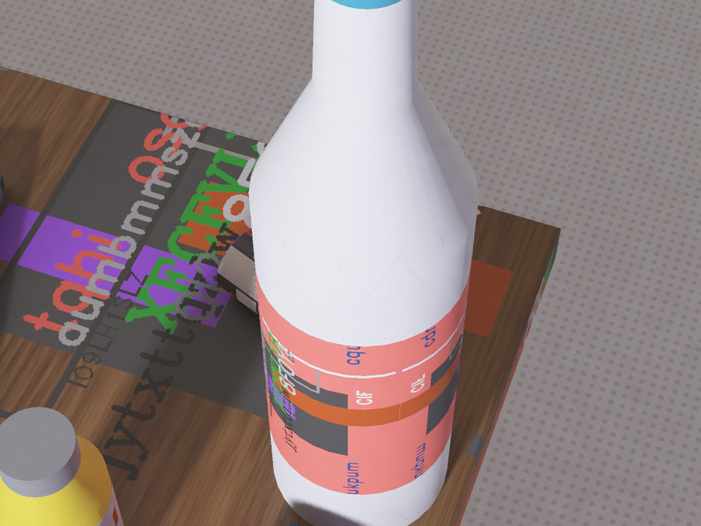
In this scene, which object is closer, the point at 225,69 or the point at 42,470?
the point at 42,470

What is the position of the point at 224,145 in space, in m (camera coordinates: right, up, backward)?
(-0.064, 0.059, -0.737)

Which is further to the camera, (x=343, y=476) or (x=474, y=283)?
(x=474, y=283)

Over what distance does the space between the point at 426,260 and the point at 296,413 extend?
10.9 cm

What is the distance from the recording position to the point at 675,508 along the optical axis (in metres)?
1.28

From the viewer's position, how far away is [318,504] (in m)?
0.60

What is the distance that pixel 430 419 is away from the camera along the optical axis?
0.55m

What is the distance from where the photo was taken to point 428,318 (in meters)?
0.49

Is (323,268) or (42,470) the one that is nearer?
(323,268)

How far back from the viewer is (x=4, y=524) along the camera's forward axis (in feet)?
1.77

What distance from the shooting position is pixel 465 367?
26.03 inches

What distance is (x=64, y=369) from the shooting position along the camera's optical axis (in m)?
0.66

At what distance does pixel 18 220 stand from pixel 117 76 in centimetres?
89.7

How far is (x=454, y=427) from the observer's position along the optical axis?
25.32 inches

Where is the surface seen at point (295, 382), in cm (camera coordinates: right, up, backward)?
(-2.0, -4.3, -52.6)

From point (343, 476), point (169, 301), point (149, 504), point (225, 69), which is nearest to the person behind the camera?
point (343, 476)

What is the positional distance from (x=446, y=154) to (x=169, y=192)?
0.943 ft

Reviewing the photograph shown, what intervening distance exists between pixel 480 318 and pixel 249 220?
0.404 feet

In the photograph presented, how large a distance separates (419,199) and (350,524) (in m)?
0.20

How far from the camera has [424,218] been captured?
1.495ft

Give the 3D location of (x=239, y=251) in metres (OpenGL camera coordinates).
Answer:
(-0.050, 0.005, -0.659)

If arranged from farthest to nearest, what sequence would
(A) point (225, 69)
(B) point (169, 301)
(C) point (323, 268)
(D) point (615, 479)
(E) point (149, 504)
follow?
(A) point (225, 69)
(D) point (615, 479)
(B) point (169, 301)
(E) point (149, 504)
(C) point (323, 268)

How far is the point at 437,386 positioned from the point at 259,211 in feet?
0.35
